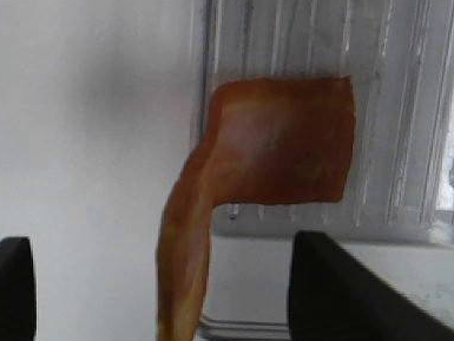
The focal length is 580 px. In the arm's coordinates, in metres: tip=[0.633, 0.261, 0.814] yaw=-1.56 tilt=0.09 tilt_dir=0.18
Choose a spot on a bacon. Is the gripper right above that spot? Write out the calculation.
Bacon: pixel (278, 142)
Where the gripper would land: (159, 275)
Offset right in the picture ≈ 0.039 m
Offset up in the picture ≈ 0.007 m
Picture right, in the arm's axes = (cos(yaw), sin(yaw)) = (cos(-1.56), sin(-1.56)) = (0.011, -1.000)
Picture up, in the arm's axes = (-sin(yaw), cos(yaw)) = (1.000, 0.011)
Move = offset right × picture right + offset up × picture up = 0.039 × (0.011, -1.000) + 0.007 × (1.000, 0.011) = (0.007, -0.039) m
New position = tip + move = (0.633, 0.261) + (0.007, -0.039) = (0.640, 0.222) m
Distance to move = √(0.007² + (-0.039)²) = 0.040 m
Lined up (within 0.02 m)? 0.040 ≥ 0.02, so no
